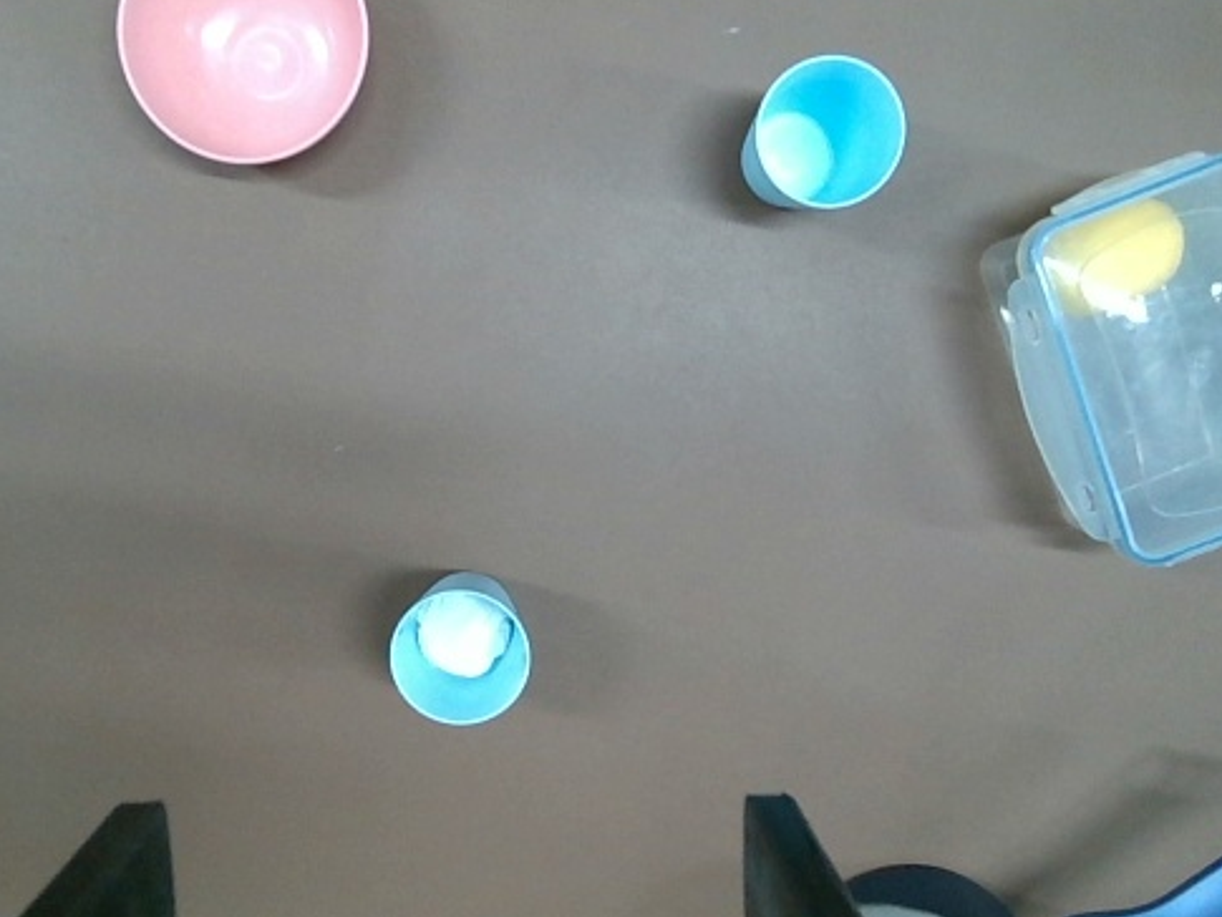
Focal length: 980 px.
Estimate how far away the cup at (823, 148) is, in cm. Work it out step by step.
Real size ≈ 8.3 cm
Opposite edges: (823, 56), (823, 207)
Size in the image = 207 - 56 = 151 px
Distance from the camera = focal length * real size / size in the image = 980 * 8.3 / 151 = 53.9 cm
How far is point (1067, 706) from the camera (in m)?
0.615
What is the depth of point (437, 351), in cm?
58.9
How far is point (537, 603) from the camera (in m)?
0.610
